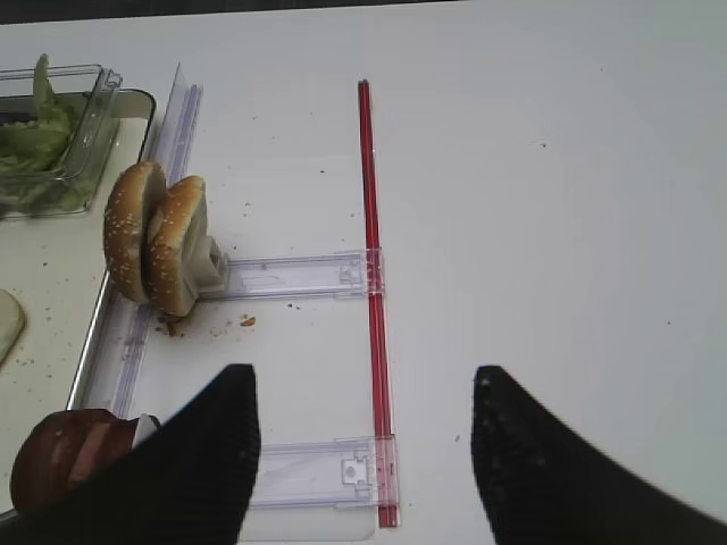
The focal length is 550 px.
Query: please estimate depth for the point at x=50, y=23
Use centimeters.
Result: 58.2 centimeters
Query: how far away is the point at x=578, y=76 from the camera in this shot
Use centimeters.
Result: 49.1 centimeters
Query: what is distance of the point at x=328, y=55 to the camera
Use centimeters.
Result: 53.0 centimeters
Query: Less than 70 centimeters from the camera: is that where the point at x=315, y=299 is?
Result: yes
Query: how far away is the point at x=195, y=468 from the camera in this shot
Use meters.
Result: 0.083 meters
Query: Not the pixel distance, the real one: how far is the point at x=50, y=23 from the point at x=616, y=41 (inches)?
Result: 22.2 inches
